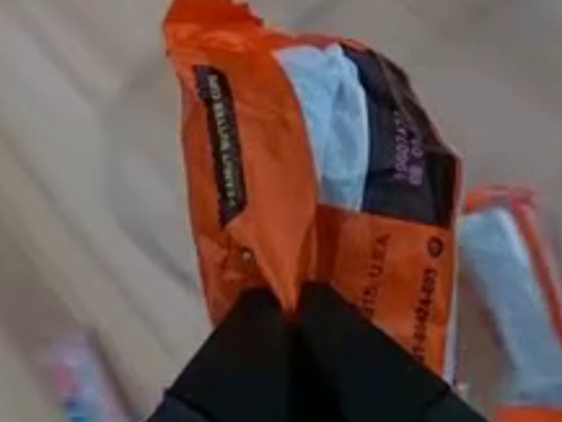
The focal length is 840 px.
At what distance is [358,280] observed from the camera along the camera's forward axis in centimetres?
11.4

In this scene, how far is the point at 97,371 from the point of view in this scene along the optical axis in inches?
12.11

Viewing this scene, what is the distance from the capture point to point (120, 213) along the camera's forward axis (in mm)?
318

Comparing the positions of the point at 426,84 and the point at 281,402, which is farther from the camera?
the point at 426,84

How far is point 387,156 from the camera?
4.64 inches

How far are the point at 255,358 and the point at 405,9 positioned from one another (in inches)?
9.24

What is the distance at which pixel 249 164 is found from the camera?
11.0 centimetres

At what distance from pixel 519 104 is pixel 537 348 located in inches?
3.19

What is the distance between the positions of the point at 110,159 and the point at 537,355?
16.7cm

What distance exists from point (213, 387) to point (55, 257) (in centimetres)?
26.0

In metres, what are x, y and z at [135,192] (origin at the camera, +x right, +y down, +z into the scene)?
(-0.056, -0.007, 0.317)

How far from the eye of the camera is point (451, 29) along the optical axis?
0.292m

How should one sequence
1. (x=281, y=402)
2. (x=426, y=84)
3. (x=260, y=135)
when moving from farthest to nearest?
(x=426, y=84) > (x=260, y=135) > (x=281, y=402)

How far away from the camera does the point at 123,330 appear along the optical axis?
1.026 feet

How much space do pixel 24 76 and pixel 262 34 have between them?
0.242 meters

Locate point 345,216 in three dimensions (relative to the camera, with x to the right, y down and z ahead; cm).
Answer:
(0.8, 0.1, 11.4)

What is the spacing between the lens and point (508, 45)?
287 mm

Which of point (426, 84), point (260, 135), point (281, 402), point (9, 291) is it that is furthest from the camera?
point (9, 291)

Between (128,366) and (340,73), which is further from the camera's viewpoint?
(128,366)

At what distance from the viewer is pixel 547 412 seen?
0.248 m

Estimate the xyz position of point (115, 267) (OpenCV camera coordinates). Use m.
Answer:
(-0.064, 0.022, 0.316)

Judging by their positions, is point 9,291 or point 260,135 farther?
point 9,291
